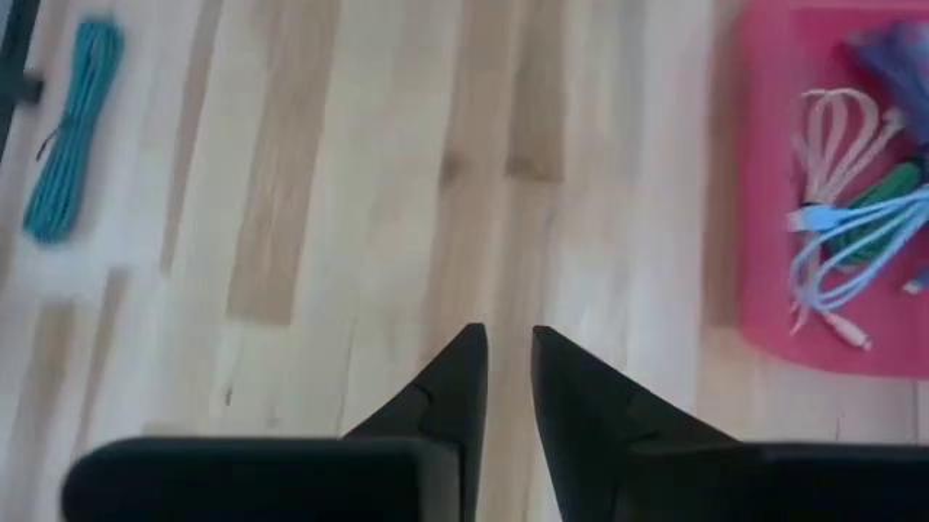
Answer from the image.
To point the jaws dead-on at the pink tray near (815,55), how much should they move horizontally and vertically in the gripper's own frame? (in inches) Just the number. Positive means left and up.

-8.7, 3.0

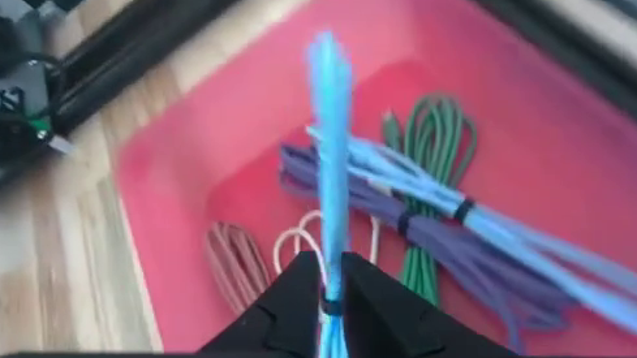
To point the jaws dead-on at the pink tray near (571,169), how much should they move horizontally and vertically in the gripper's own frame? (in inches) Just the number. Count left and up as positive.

-4.5, 0.0

